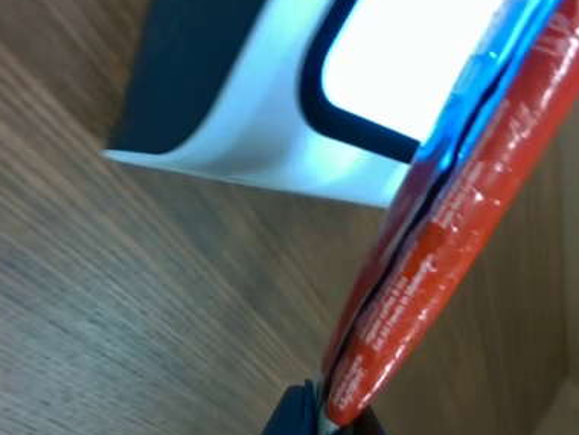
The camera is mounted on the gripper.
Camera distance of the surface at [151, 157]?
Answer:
11.0 cm
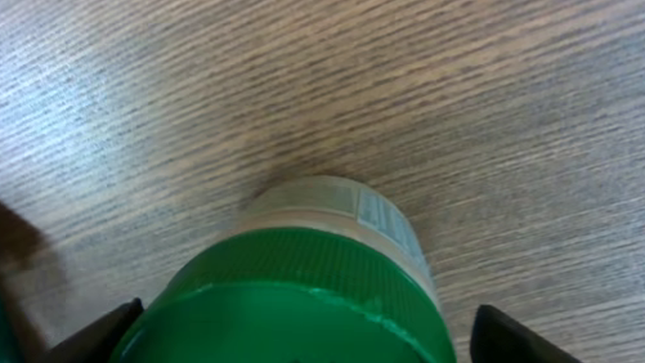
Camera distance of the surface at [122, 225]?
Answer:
15.9 cm
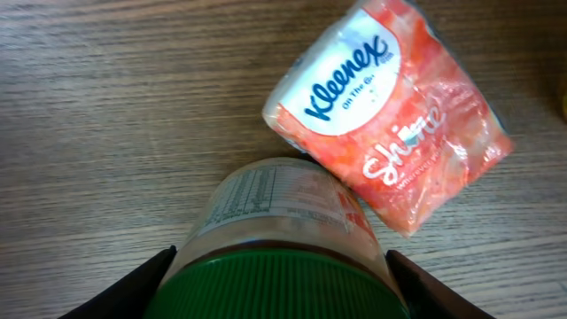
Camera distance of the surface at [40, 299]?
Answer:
13.6 cm
